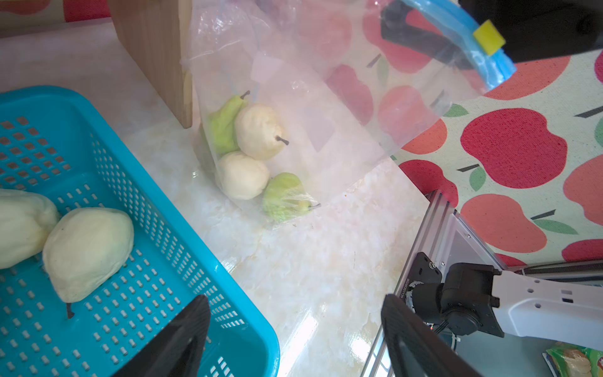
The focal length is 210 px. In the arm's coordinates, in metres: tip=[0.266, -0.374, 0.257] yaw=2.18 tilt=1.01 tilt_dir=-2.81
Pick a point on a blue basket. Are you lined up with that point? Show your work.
Blue basket: at (66, 159)
Spot straight below the gripper: (242, 303)
Error right in the image ≈ -0.214 m
Error up in the image ≈ 0.142 m
Image right, in the arm's axes = (cos(yaw), sin(yaw)) = (cos(2.18), sin(2.18)) = (-0.572, 0.820)
Image up, in the arm's axes = (-sin(yaw), cos(yaw)) = (-0.820, -0.572)
Move = error right × image right + error up × image up = -0.214 × (-0.572, 0.820) + 0.142 × (-0.820, -0.572) = (0.006, -0.257) m
Goal = tip + move = (0.266, -0.374) + (0.006, -0.257) = (0.272, -0.631) m
Distance to move = √(0.006² + (-0.257)²) = 0.257 m
Lined up (within 0.02 m)? 0.257 ≥ 0.02, so no
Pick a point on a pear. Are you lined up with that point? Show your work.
Pear: at (223, 118)
Spot straight below the gripper: (242, 303)
Error right in the image ≈ -0.050 m
Error up in the image ≈ 0.192 m
Image right, in the arm's axes = (cos(yaw), sin(yaw)) = (cos(2.18), sin(2.18)) = (-0.572, 0.820)
Image up, in the arm's axes = (-sin(yaw), cos(yaw)) = (-0.820, -0.572)
Move = error right × image right + error up × image up = -0.050 × (-0.572, 0.820) + 0.192 × (-0.820, -0.572) = (-0.129, -0.151) m
Goal = tip + move = (0.266, -0.374) + (-0.129, -0.151) = (0.137, -0.525) m
Distance to move = √((-0.129)² + (-0.151)²) = 0.199 m
Lined up (within 0.02 m)? 0.199 ≥ 0.02, so no
